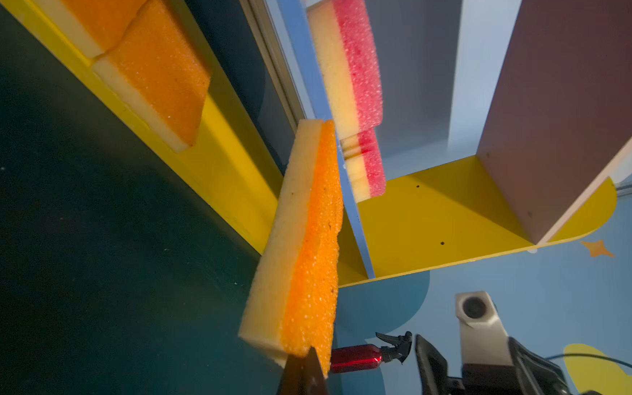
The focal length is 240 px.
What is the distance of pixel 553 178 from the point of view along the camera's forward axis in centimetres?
33.1

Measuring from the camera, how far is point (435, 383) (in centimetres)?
18.6

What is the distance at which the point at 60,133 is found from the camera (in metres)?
0.13

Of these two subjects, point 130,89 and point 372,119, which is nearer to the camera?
point 130,89

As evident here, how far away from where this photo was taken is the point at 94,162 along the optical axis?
14.0 cm

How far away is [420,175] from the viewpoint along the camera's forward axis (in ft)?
1.67

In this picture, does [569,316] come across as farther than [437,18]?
Yes

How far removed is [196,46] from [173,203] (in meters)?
0.15

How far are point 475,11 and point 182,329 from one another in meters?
0.54

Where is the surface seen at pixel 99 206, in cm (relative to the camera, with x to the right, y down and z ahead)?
(-12.8, 0.5, 13.5)

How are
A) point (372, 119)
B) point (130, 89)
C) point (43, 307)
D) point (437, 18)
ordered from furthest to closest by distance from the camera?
point (437, 18)
point (372, 119)
point (130, 89)
point (43, 307)

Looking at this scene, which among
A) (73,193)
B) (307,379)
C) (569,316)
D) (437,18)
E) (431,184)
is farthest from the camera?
(569,316)

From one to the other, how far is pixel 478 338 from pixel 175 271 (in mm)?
288

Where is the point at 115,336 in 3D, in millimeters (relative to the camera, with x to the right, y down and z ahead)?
(-112, 73, 124)

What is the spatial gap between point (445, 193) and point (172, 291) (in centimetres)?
46.7

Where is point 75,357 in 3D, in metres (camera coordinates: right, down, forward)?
(-0.116, 0.072, 0.104)

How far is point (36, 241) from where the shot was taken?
103mm

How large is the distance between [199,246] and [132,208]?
0.217 feet

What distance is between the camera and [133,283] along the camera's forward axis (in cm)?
14.2

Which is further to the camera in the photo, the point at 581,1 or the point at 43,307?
the point at 581,1

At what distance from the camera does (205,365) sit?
179 millimetres

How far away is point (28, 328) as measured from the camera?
92 millimetres

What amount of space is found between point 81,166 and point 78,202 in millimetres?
21
